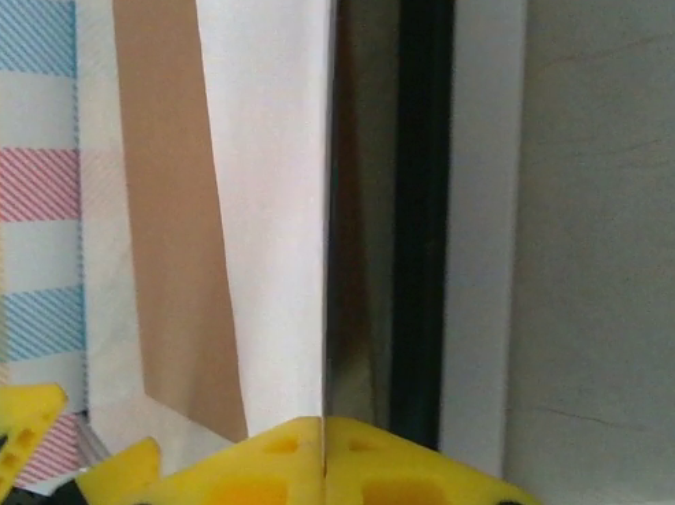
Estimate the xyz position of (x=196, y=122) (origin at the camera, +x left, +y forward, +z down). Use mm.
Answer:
(99, 373, -92)

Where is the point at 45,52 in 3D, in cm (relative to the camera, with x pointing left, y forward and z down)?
(34.7, 61.4, -23.8)

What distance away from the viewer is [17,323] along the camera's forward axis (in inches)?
25.22

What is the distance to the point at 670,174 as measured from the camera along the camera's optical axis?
6.33 inches

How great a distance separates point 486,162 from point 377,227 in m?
0.051

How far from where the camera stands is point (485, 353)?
0.212 m

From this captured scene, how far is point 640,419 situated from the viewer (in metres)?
0.173

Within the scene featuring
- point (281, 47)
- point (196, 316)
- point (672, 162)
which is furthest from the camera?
point (196, 316)

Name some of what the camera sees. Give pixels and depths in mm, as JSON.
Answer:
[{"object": "sheet", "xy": [269, 160], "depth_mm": 308}]

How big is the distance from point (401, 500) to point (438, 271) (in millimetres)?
139

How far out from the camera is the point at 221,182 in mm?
354

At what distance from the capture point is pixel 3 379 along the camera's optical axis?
25.23 inches

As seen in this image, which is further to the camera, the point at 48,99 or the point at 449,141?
the point at 48,99

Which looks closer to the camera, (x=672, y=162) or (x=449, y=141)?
(x=672, y=162)

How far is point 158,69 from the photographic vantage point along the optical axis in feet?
1.366

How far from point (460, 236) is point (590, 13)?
88mm

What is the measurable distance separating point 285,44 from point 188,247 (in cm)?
17.7

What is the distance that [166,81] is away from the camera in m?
0.405
